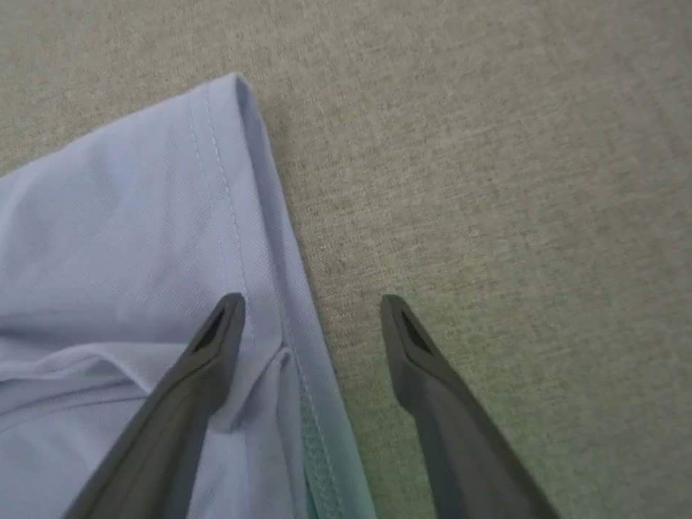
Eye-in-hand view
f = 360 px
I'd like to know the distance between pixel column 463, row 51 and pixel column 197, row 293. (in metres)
Roughly 0.126 metres in a straight line.

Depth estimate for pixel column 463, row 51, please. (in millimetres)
Estimated at 131 millimetres.

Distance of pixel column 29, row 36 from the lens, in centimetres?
The camera is 16.2 centimetres from pixel column 29, row 36.

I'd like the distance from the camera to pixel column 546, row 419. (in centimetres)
Approximately 10.5 centimetres.

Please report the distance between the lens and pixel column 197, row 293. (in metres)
That's 0.110 metres.

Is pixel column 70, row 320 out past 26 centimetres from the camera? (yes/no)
No

